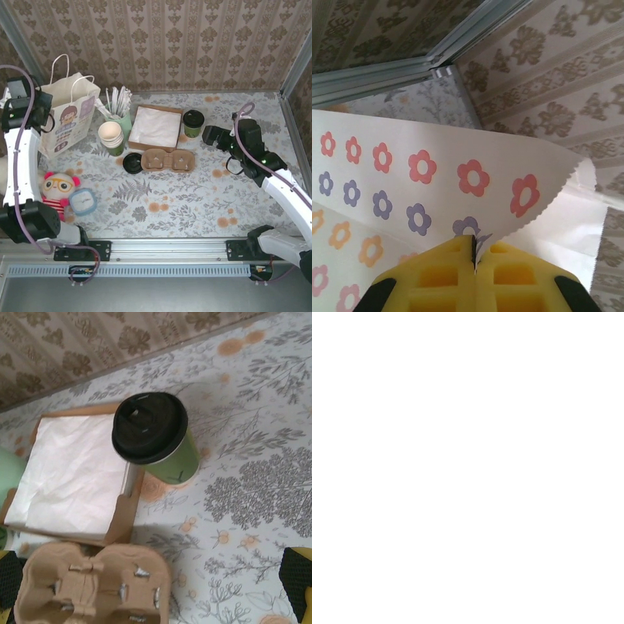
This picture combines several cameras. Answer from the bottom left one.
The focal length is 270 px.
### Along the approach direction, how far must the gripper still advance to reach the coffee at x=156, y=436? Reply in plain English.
Roughly 18.0 cm ahead of the tips.

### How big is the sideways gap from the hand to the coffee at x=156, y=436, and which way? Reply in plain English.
Best guess: 0.9 cm to the right.

